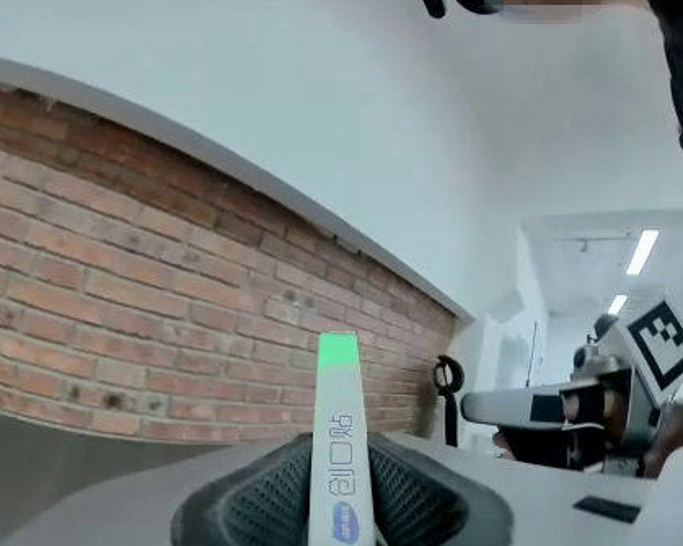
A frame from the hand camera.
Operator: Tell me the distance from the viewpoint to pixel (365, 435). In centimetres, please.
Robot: It's about 9.2 centimetres away.
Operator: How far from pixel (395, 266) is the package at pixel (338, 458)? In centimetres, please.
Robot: The distance is about 85.4 centimetres.
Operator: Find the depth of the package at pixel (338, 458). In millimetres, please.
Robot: I'd say 84 millimetres.
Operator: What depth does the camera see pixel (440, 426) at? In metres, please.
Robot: I'd estimate 1.200 metres.
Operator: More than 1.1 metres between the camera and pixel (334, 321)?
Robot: No.
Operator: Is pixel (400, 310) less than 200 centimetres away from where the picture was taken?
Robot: Yes.
